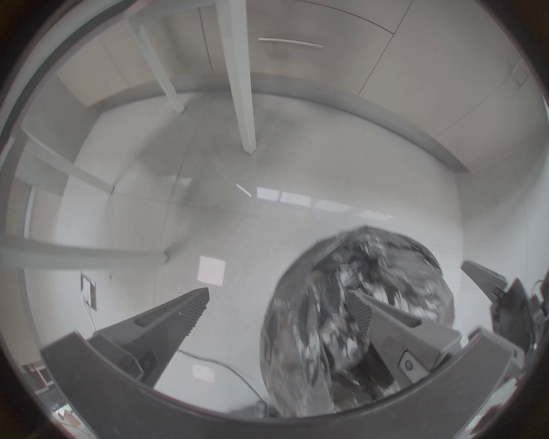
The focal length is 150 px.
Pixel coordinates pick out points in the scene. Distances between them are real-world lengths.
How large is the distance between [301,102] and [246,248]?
0.52 meters

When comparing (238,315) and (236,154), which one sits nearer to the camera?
(238,315)

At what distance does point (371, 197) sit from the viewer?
0.39 m

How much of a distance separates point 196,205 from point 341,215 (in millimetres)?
378

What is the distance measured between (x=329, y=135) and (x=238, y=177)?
0.32 metres

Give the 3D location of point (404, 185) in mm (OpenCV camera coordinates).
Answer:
(463, -119, 413)

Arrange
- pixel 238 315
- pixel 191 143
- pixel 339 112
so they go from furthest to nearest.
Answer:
pixel 339 112
pixel 191 143
pixel 238 315

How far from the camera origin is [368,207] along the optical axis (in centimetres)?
38.2

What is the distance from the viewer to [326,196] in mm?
377

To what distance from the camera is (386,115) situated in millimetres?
396

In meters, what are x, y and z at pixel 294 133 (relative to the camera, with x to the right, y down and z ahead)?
(0.060, -0.260, 0.409)

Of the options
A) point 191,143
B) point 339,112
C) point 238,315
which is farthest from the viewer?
point 339,112

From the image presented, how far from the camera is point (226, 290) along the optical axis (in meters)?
0.32

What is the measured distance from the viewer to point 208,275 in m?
0.32

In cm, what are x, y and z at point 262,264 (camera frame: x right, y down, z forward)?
(-2.8, 10.7, 33.4)

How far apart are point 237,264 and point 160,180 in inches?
12.75

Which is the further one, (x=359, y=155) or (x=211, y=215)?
(x=359, y=155)

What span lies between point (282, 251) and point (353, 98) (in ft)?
1.79

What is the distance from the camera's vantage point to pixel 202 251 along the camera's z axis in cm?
32.8

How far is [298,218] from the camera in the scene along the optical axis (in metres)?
0.36

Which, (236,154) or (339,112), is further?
(339,112)

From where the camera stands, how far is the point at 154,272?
1.003 ft

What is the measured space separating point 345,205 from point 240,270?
1.049 feet
